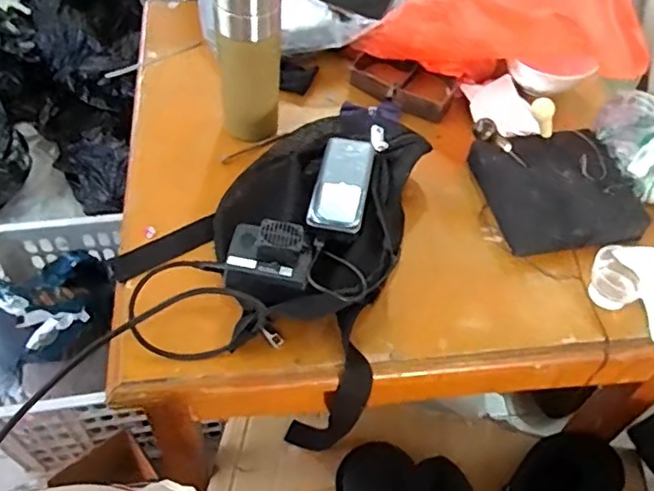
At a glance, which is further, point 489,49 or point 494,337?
point 489,49

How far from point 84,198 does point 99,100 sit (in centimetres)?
24.1

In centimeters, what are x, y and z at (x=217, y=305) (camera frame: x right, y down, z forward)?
(-10.3, 5.6, 57.2)

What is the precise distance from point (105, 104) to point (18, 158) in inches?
9.28

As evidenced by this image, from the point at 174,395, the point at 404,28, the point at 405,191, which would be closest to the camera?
the point at 174,395

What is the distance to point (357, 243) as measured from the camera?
59.5 cm

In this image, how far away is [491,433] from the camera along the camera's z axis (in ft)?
2.683

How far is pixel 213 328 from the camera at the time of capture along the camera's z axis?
1.830 ft

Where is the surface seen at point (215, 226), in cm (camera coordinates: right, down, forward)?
(-11.4, -1.9, 62.0)

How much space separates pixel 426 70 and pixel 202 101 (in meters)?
0.283

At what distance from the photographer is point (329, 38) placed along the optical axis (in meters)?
0.766

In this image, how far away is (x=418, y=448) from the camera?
0.789 m

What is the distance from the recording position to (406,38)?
758 mm

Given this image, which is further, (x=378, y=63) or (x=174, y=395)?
(x=378, y=63)

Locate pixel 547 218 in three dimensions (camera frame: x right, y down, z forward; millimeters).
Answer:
(229, -28, 637)

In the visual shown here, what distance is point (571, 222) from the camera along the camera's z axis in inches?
24.84

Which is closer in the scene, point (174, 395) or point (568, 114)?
point (174, 395)

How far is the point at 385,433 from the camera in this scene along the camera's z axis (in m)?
0.789

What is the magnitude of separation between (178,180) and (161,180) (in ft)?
0.063

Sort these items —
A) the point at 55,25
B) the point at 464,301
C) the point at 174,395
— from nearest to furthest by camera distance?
the point at 174,395
the point at 464,301
the point at 55,25

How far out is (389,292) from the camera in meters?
0.606

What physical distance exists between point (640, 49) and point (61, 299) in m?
0.853

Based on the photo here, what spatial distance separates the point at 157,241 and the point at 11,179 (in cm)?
81.9
